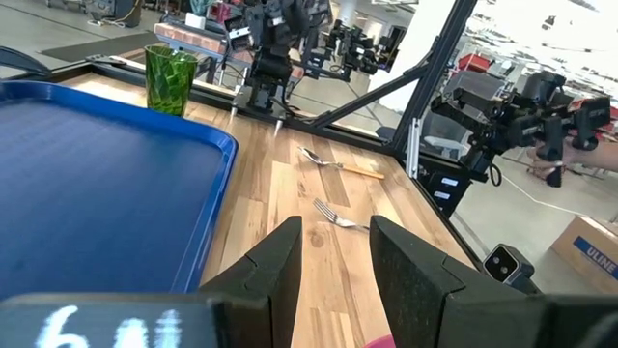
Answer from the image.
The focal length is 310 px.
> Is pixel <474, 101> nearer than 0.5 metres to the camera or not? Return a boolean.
false
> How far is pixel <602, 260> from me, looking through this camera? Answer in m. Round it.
2.48
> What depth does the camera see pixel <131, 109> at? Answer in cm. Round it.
52
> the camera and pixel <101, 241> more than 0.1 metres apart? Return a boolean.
true
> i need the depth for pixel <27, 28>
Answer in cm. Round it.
340
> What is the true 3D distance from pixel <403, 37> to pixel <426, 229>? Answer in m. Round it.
4.51
